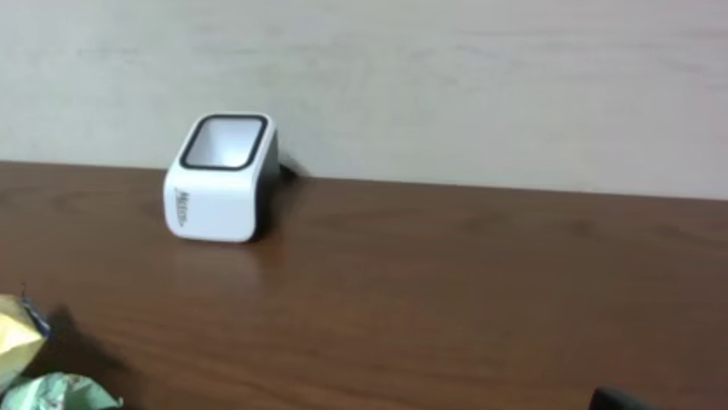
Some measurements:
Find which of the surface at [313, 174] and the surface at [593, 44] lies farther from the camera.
the surface at [313, 174]

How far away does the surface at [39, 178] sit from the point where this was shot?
647mm

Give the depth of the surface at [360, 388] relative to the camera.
342mm

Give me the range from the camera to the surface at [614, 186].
587mm

